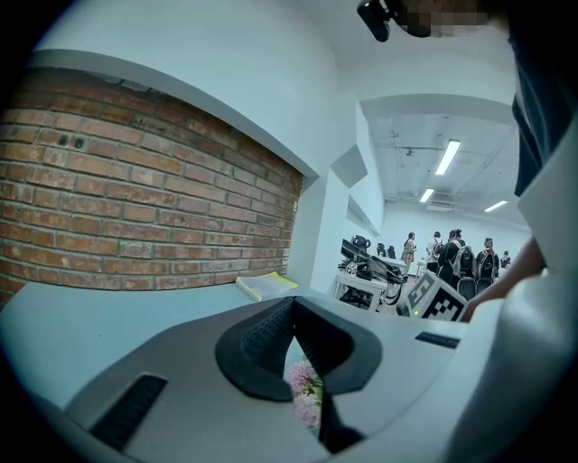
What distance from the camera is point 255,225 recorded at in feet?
2.17

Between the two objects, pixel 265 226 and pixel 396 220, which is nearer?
pixel 265 226

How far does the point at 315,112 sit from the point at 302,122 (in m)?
0.20

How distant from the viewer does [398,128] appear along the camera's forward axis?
5.413 ft

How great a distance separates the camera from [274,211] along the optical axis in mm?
745

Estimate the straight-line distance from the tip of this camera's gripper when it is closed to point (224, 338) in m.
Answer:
0.07

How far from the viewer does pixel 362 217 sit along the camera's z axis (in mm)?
2092

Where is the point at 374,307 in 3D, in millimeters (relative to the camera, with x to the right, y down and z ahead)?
(644, 602, 876)

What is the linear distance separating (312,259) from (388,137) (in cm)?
278.6

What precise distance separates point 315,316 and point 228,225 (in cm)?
55.8

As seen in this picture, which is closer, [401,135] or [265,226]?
[265,226]

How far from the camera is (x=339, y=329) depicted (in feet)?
0.20

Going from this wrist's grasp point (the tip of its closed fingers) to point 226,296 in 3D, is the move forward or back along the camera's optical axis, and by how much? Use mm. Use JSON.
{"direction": "forward", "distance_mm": 361}

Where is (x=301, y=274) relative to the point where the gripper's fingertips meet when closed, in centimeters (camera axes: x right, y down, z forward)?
(5.6, 22.8, 71.0)

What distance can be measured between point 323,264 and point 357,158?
0.74m

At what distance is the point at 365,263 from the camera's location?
114.7 centimetres

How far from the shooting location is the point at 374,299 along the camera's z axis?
2.904 feet

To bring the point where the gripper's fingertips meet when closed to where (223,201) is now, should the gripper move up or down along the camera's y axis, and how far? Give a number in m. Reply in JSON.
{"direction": "up", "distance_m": 0.168}

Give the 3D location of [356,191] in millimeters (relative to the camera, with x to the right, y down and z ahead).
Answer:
(714, -414, 1382)

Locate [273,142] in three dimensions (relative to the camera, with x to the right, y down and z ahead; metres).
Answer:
(-0.077, -0.380, 0.538)

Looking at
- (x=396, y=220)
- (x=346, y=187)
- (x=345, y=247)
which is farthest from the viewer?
(x=396, y=220)

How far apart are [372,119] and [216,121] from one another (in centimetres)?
248.6

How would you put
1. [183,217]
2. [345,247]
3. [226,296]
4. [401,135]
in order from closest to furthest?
[183,217]
[226,296]
[345,247]
[401,135]

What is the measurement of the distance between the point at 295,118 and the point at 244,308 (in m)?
0.78

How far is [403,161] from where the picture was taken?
7.909 ft

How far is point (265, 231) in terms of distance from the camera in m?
0.72

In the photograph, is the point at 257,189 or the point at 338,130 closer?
the point at 257,189
